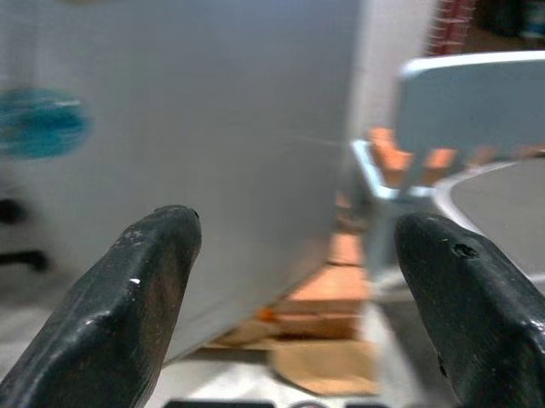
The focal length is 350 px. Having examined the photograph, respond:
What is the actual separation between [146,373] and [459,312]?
2.56 inches

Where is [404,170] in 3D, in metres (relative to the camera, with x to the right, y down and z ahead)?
(0.289, -0.075, 0.777)

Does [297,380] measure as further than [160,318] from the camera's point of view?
Yes

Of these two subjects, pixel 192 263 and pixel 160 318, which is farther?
pixel 192 263

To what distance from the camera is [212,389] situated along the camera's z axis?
2.791 feet

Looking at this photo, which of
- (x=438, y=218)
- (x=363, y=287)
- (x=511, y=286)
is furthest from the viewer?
(x=363, y=287)

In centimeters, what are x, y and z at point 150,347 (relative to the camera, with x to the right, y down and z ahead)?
(-2.5, 2.9, 6.9)

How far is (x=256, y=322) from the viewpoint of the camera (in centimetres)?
92.6

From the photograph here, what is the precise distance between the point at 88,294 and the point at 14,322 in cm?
124.2

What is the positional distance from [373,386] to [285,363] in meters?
0.213

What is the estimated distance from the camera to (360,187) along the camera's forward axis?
0.980 m

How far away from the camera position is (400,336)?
91.1 cm

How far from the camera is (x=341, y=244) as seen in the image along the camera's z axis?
903mm

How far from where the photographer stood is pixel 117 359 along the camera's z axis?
0.060 metres

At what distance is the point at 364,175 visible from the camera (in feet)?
3.075

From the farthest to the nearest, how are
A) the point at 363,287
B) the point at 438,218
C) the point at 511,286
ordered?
the point at 363,287 → the point at 438,218 → the point at 511,286

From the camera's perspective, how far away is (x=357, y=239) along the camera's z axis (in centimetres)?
101.9

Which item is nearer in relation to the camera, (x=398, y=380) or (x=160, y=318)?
(x=160, y=318)

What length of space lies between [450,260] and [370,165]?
2.926ft

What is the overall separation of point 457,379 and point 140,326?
0.216ft

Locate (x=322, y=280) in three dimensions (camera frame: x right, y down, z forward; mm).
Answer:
(112, 187, 834)

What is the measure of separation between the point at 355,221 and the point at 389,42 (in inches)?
19.57

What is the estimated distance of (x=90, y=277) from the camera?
0.065m
